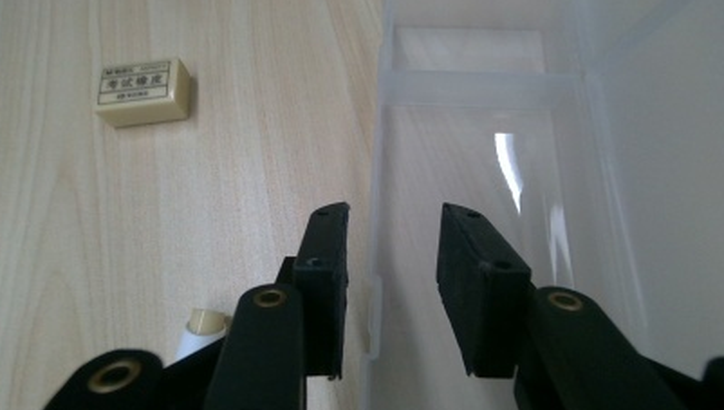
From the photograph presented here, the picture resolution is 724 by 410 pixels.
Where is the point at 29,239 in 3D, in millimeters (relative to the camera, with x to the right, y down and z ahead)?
(-123, 13, 142)

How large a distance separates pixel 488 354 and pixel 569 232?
8.2 centimetres

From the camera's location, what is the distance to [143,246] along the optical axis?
0.461 feet

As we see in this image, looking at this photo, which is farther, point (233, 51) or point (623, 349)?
point (233, 51)

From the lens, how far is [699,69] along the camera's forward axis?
0.136m

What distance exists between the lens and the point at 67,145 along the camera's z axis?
0.156 meters

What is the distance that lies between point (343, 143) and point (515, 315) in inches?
3.90

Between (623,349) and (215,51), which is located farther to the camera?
(215,51)

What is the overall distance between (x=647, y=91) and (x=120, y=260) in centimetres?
21.1

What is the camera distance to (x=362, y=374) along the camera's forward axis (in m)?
0.123

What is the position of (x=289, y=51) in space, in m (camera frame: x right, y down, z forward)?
(-0.032, -0.067, 0.171)

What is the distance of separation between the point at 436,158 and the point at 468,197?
0.77 inches

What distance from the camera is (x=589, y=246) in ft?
0.447

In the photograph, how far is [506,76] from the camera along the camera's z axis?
16.3cm

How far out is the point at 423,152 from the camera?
15.1cm

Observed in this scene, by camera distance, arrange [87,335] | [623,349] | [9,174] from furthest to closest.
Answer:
[9,174] → [87,335] → [623,349]

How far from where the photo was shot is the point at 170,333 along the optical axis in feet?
0.424
